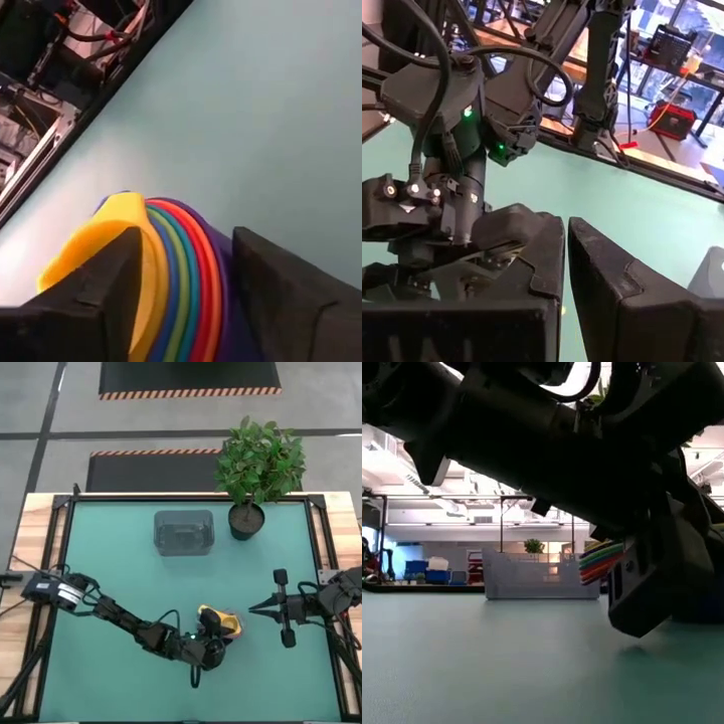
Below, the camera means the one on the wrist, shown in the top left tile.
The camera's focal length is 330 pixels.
Q1. How far do you have to raise or lower the gripper, in its own frame, to point straight at the coloured rims seen at 180,276 in mm? Just the number. Count down as positive.
A1. +2

